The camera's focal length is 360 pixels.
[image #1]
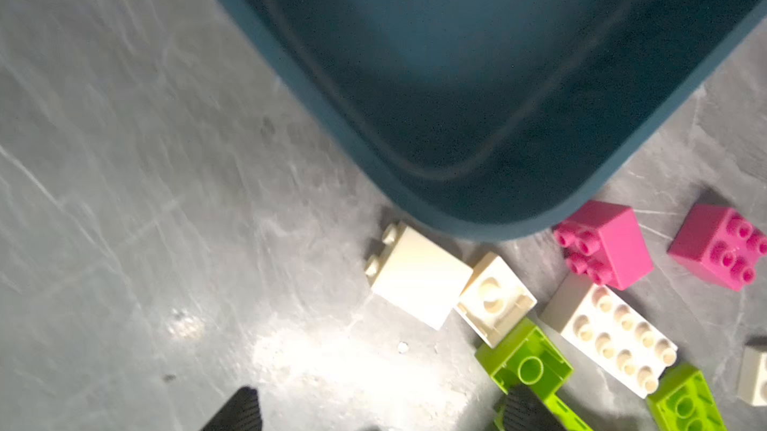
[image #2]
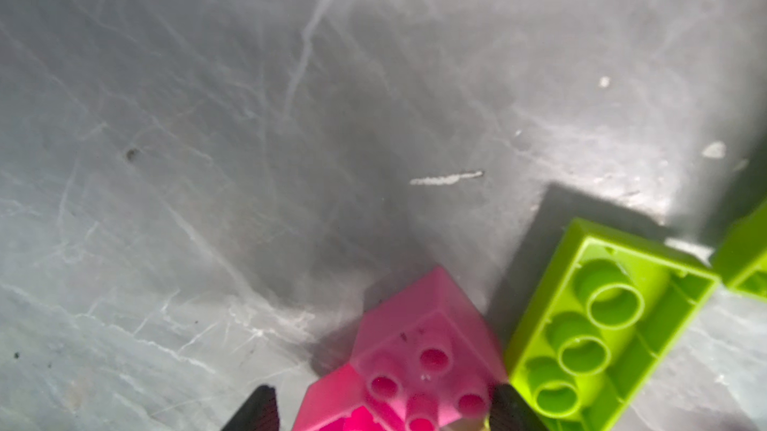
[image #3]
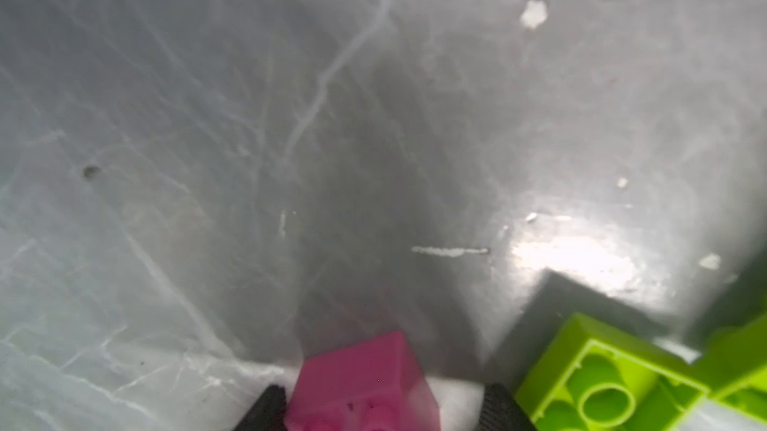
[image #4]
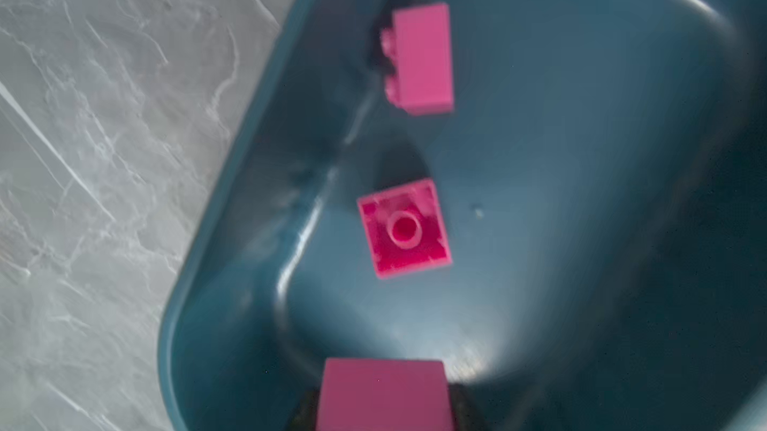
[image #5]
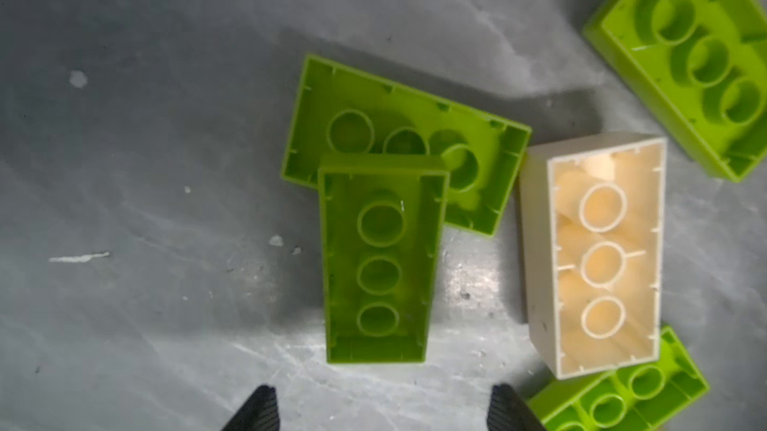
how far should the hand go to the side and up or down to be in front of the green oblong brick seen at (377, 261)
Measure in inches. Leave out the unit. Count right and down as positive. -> (-0.1, -1.0)
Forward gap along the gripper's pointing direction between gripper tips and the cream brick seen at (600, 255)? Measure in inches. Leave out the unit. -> 0.9
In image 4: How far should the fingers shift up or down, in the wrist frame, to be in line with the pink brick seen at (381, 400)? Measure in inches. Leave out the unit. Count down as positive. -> -0.6
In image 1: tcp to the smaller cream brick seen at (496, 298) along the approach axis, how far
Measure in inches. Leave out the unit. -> 3.1
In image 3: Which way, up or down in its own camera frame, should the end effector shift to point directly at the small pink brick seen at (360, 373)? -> up
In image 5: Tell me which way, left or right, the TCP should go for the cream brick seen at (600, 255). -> right
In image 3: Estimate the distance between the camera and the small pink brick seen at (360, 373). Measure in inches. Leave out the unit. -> 3.5
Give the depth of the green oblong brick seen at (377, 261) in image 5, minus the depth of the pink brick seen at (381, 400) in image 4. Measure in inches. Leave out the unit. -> 1.0
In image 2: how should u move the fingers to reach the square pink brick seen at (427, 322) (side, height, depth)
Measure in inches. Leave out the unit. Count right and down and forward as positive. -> (+0.4, -0.9, +0.2)
